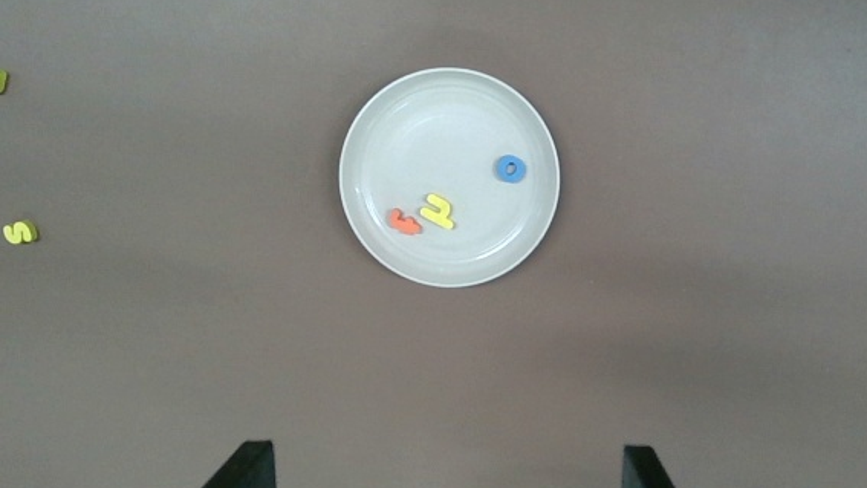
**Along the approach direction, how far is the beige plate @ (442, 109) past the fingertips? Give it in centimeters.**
39.1 cm

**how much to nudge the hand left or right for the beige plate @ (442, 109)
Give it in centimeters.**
left 3.1 cm

